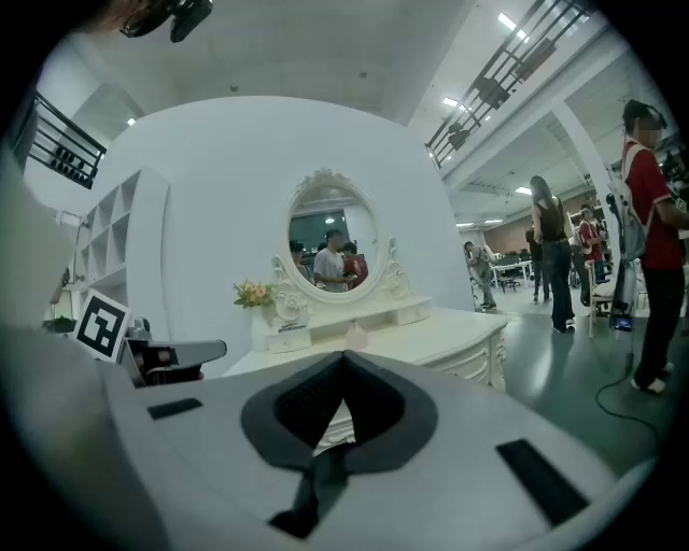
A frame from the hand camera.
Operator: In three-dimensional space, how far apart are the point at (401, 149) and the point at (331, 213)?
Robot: 713 millimetres
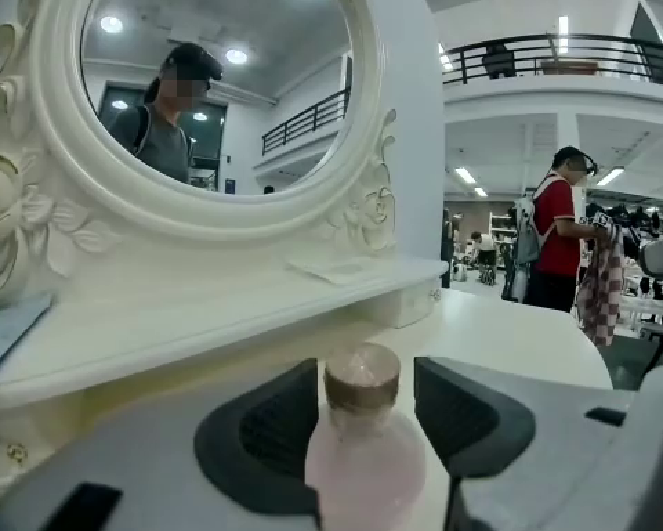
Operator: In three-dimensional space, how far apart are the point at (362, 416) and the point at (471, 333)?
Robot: 294 millimetres
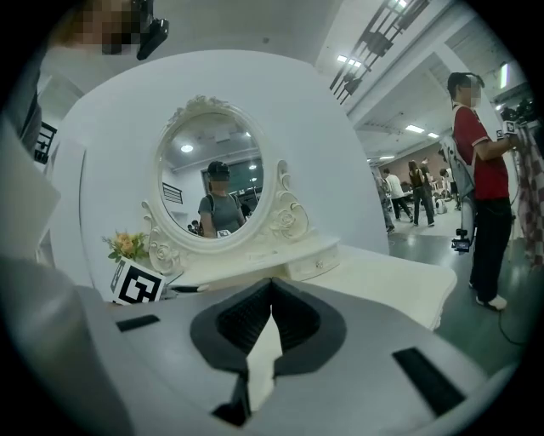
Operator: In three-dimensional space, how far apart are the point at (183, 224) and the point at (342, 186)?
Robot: 705 millimetres
